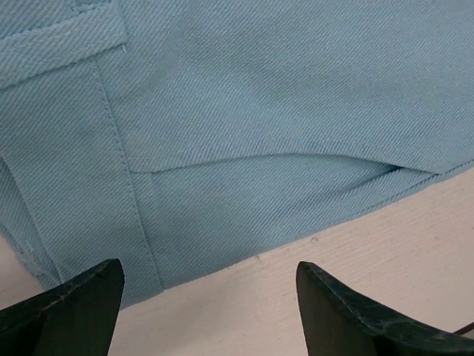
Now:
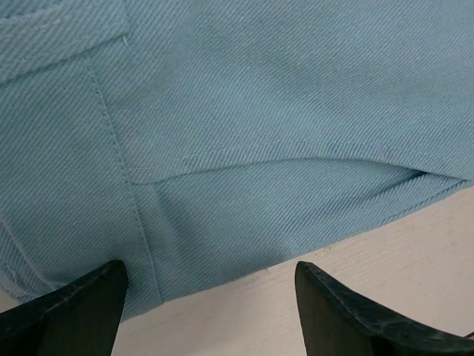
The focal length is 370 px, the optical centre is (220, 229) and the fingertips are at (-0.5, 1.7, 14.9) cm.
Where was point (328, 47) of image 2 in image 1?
[302, 56]
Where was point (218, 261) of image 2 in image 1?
[211, 247]
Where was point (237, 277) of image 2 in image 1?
[230, 264]
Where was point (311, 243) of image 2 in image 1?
[296, 231]
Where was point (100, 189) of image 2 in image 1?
[102, 173]
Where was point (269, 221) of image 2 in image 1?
[257, 210]
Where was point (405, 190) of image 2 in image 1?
[381, 183]
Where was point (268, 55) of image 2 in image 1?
[250, 64]
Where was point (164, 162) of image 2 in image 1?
[160, 154]
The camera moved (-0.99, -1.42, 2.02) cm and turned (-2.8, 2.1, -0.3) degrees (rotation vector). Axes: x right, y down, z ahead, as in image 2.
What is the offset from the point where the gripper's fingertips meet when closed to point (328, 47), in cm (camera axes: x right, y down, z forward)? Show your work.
Same point in image 1: (302, 56)
Lens distortion: small
With the camera's turn undone = (302, 56) rotated by (2.8, -2.1, 0.3) degrees = (291, 35)
Parallax in x = 291 - 328 = -37 px
Pixels from centre = 291 - 220 = 71 px
Depth = (focal length * move right - pixels from centre * move ahead) / parallax = (370 * (-0.99) - 71 * 2.02) / (-37) = (-366.3 - 143.42) / (-37) = -509.72 / (-37) = 13.8 cm
Right of the camera = (x - centre x) * depth / focal length = (328 - 220) * 13.8 / 370 = 4.0 cm
Down from the camera = (y - centre y) * depth / focal length = (47 - 229) * 13.8 / 370 = -6.8 cm
Offset = (right, down, depth) - fingertips = (4.0, -6.8, 13.8) - (-0.5, 1.7, 14.9) = (4.5, -8.5, -1.1) cm
Between the fingers? no
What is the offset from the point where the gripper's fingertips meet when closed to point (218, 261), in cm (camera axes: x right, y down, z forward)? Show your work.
Same point in image 1: (211, 247)
Lens distortion: small
With the camera's turn undone = (211, 247) rotated by (2.8, -2.1, 0.3) degrees = (197, 229)
Parallax in y = 229 - 261 = -32 px
Pixels from centre = 229 - 229 = 0 px
Depth = (focal length * move down - pixels from centre * move ahead) / parallax = (370 * (-1.42) - 0 * 2.02) / (-32) = (-525.4 - 0) / (-32) = -525.4 / (-32) = 16.4 cm
Right of the camera = (x - centre x) * depth / focal length = (218 - 220) * 16.4 / 370 = -0.1 cm
Down from the camera = (y - centre y) * depth / focal length = (261 - 229) * 16.4 / 370 = 1.4 cm
Offset = (right, down, depth) - fingertips = (-0.1, 1.4, 16.4) - (-0.5, 1.7, 14.9) = (0.4, -0.3, 1.5) cm
Between the fingers? maybe
